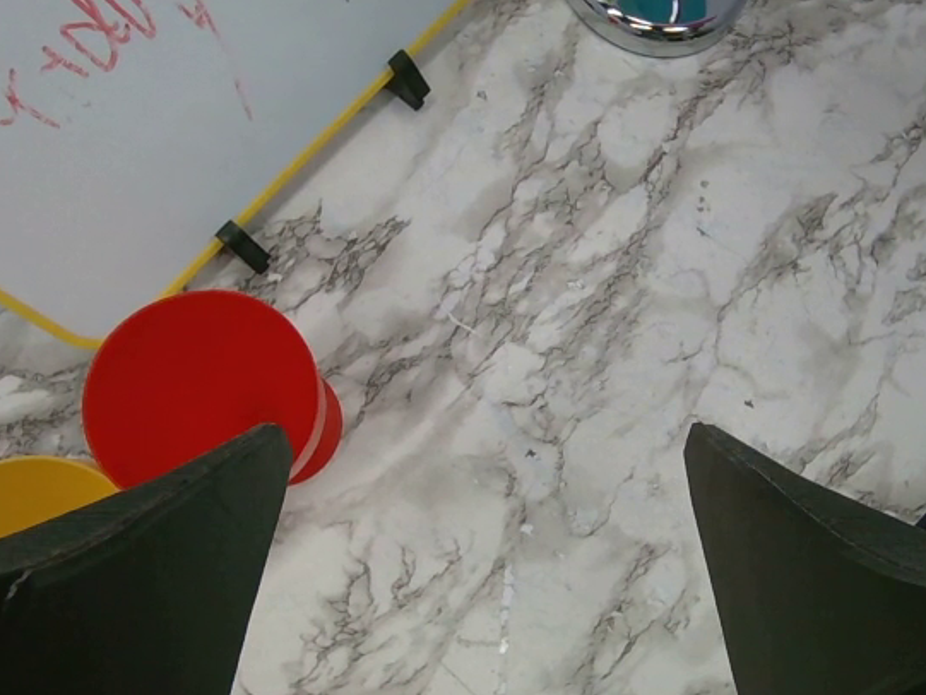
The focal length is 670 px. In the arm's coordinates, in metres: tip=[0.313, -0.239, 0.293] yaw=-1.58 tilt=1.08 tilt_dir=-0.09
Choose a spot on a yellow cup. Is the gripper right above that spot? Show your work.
Yellow cup: pixel (11, 495)
Where the gripper would land: (438, 472)
Error right in the image ≈ -0.159 m
Error up in the image ≈ -0.013 m
Image right, in the arm's axes = (cos(yaw), sin(yaw)) = (cos(-1.58), sin(-1.58)) = (-0.009, -1.000)
Image up, in the arm's axes = (-sin(yaw), cos(yaw)) = (1.000, -0.009)
Move = error right × image right + error up × image up = -0.159 × (-0.009, -1.000) + (-0.013) × (1.000, -0.009) = (-0.012, 0.159) m
Target = tip + move = (0.313, -0.239) + (-0.012, 0.159) = (0.301, -0.080) m
Distance to move = √((-0.012)² + 0.159²) = 0.159 m
Lined up (within 0.02 m)? 0.159 ≥ 0.02, so no
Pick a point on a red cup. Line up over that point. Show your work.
Red cup: pixel (201, 367)
Where the gripper would land: (438, 472)
Error right in the image ≈ -0.107 m
Error up in the image ≈ 0.040 m
Image right, in the arm's axes = (cos(yaw), sin(yaw)) = (cos(-1.58), sin(-1.58)) = (-0.009, -1.000)
Image up, in the arm's axes = (-sin(yaw), cos(yaw)) = (1.000, -0.009)
Move = error right × image right + error up × image up = -0.107 × (-0.009, -1.000) + 0.040 × (1.000, -0.009) = (0.041, 0.107) m
Target = tip + move = (0.313, -0.239) + (0.041, 0.107) = (0.354, -0.132) m
Distance to move = √(0.041² + 0.107²) = 0.115 m
Lined up before moving (within 0.02 m)? 0.115 ≥ 0.02, so no
